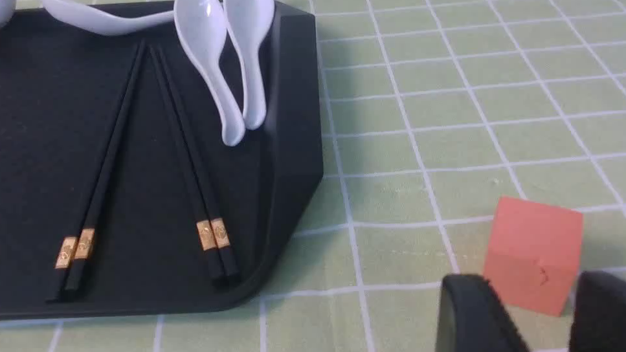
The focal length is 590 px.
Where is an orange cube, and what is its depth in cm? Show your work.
Position in the image: (533, 252)
Edge pixels: (521, 308), (545, 204)
Apparent span = sqrt((545 - 521)^2 + (308 - 204)^2) = 107 px
Real span ≈ 4.8 cm
Depth = focal length * real span / apparent span = 590 * 4.8 / 107 = 26.5 cm
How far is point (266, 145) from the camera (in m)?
0.348
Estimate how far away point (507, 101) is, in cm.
38.2
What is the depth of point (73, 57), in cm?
45.9
